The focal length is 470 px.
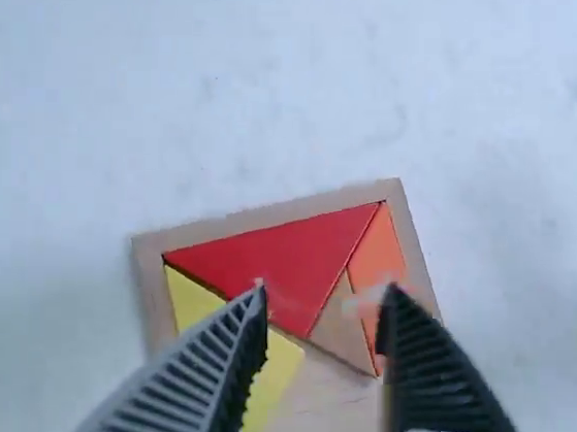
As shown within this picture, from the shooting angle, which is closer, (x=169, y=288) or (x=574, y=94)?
(x=169, y=288)

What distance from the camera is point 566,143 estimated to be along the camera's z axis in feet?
0.702

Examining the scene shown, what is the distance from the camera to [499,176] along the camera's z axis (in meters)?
0.210

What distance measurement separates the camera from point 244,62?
20.1 cm

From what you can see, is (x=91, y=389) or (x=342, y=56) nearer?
(x=91, y=389)

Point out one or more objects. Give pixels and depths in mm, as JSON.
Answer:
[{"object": "red triangle", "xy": [282, 259], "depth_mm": 188}, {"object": "tray", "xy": [149, 265], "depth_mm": 180}]

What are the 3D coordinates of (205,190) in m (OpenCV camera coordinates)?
(-0.034, -0.011, 0.193)

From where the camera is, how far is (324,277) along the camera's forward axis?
189 mm

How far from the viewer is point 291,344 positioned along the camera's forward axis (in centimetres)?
18.3

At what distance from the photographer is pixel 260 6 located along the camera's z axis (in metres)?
0.205

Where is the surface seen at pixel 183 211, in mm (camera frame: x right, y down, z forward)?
(-43, -2, 191)

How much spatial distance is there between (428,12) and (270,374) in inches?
6.76

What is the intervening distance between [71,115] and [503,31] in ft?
0.634

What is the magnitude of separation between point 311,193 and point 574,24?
149 millimetres

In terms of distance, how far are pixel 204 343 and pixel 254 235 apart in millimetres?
82

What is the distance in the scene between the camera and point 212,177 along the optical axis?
0.194 meters

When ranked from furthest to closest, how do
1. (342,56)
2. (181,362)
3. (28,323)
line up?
(342,56) > (28,323) > (181,362)

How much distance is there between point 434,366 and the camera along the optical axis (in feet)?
0.334
